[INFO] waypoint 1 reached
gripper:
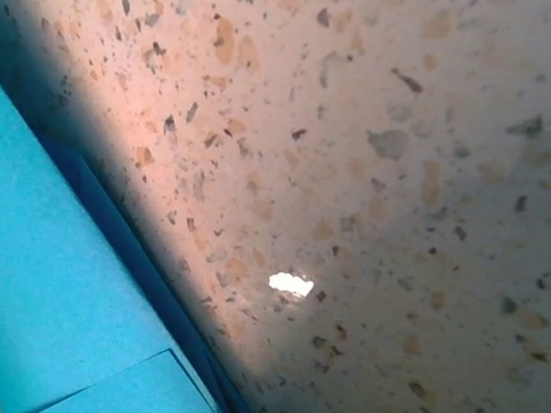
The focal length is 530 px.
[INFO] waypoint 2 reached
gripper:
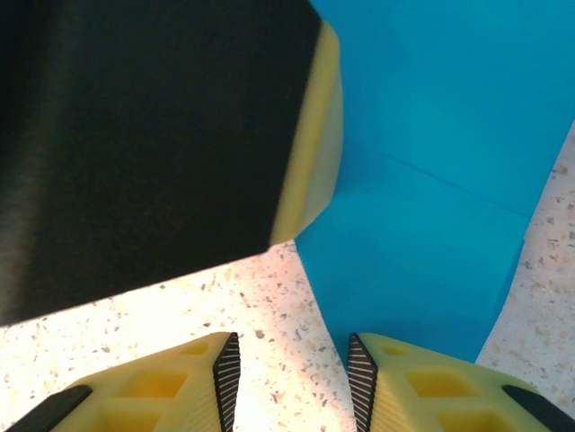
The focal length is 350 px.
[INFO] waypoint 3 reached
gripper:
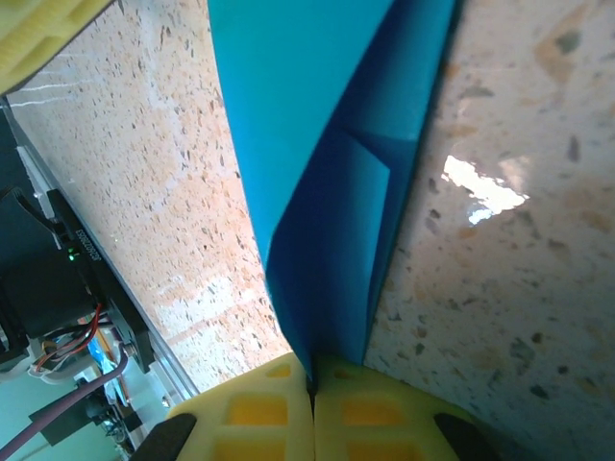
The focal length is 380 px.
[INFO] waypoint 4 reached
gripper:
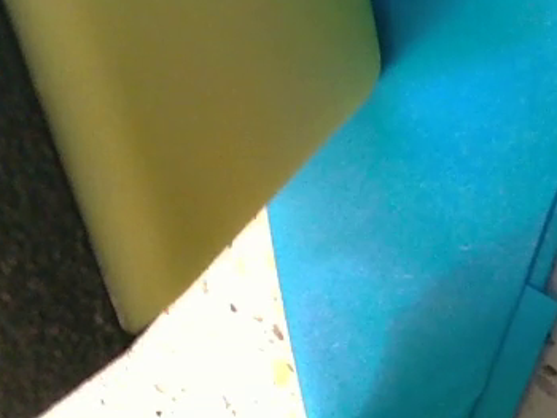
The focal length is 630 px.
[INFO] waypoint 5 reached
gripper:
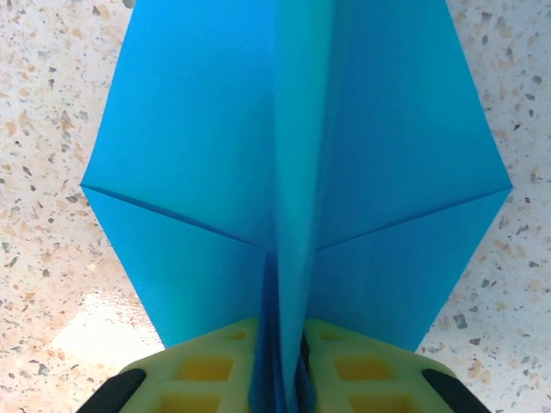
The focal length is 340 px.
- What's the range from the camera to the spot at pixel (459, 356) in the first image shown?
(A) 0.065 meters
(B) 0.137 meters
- (A)
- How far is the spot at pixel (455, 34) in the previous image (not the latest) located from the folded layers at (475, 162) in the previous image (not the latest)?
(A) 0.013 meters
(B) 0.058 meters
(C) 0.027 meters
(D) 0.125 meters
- (A)
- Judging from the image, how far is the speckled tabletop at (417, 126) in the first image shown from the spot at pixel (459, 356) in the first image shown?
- 0.028 meters
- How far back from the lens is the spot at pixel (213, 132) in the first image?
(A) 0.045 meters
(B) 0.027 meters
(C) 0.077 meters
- (C)
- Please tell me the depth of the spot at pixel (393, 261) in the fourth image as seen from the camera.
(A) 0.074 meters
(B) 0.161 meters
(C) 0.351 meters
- (A)
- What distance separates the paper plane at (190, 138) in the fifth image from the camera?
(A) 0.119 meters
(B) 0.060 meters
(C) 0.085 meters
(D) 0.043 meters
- (C)
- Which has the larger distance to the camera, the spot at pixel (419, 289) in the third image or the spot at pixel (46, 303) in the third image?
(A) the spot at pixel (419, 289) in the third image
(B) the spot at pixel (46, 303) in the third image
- (B)
